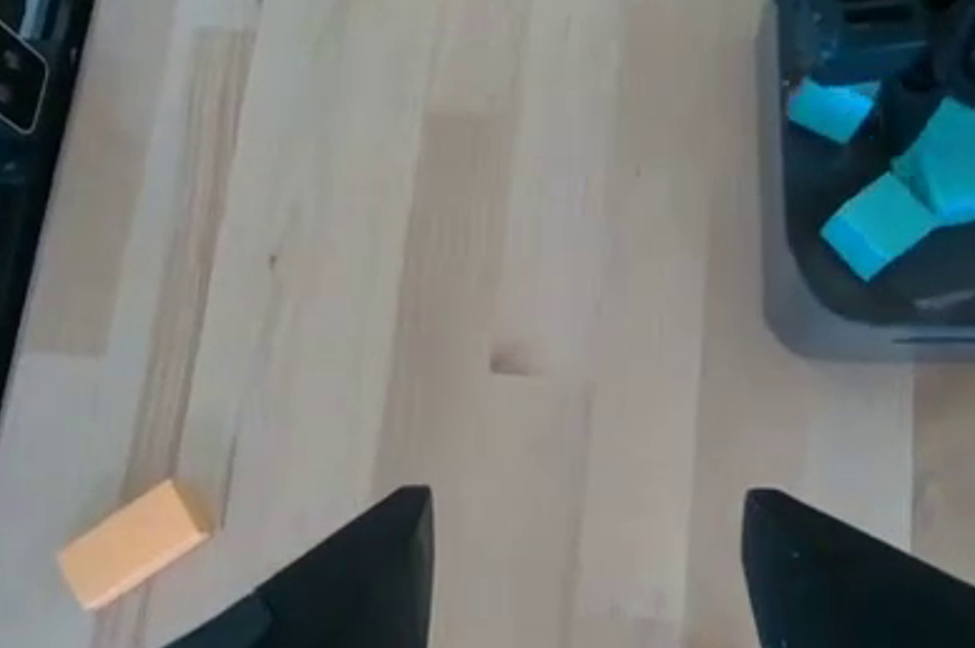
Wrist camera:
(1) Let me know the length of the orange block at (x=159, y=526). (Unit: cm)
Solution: 6.7
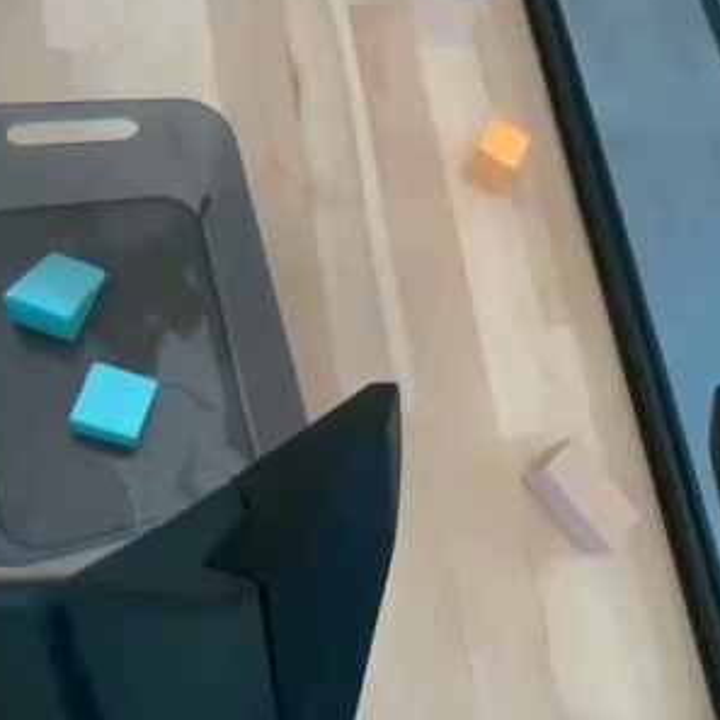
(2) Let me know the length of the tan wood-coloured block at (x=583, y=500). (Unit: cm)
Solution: 6.9
